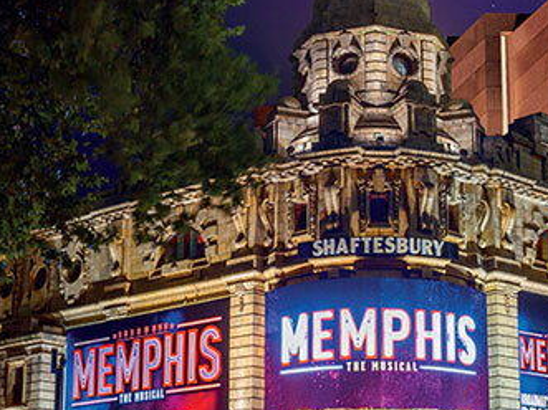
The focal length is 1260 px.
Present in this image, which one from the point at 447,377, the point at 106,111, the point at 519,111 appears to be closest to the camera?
the point at 106,111

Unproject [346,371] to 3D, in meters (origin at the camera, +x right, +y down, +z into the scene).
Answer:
(2.43, 5.55, 41.88)

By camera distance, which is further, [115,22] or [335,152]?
[335,152]

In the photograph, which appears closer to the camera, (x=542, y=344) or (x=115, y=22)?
(x=115, y=22)

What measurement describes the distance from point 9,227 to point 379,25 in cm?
2966

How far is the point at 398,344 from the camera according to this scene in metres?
41.9

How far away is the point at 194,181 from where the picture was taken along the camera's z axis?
2114 centimetres

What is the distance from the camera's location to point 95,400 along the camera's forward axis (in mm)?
51181

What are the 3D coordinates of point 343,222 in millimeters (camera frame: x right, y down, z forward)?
(2384, 597, 43082)

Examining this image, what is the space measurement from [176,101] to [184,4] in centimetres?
152

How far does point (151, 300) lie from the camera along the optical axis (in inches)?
1937

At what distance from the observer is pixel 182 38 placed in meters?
19.4

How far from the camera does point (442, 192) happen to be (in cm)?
4403

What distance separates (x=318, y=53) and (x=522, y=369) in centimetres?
1458

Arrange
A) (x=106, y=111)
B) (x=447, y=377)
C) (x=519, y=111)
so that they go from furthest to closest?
1. (x=519, y=111)
2. (x=447, y=377)
3. (x=106, y=111)

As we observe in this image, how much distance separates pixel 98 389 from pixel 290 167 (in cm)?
1326

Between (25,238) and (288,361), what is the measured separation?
22730mm

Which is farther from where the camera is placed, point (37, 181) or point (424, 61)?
point (424, 61)

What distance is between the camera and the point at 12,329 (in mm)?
53457

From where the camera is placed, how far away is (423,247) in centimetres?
4230

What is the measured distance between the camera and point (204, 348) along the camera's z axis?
46288 millimetres

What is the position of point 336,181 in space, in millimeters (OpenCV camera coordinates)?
(2175, -831, 43437)

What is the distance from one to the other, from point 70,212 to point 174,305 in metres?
27.3
